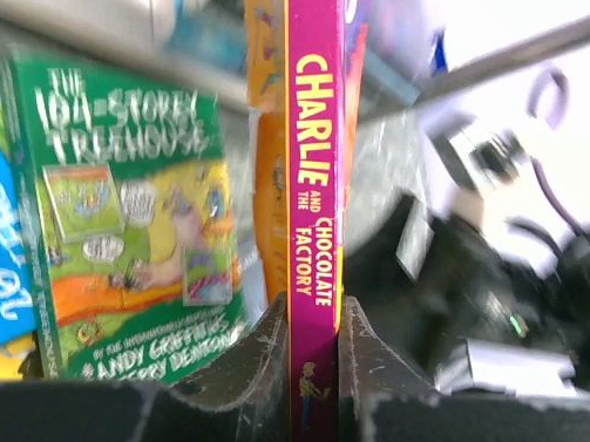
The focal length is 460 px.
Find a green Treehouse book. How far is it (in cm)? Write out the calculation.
Location: (121, 167)
Opposite edges: (22, 227), (229, 196)
Apparent size = √((229 - 22)² + (227 - 196)²) = 209 px
True size ≈ 13.2 cm
Distance = focal length · true size / apparent size = 460 · 13.2 / 209 = 29.1 cm
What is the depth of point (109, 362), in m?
0.254
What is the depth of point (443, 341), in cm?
25.2
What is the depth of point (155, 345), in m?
0.280
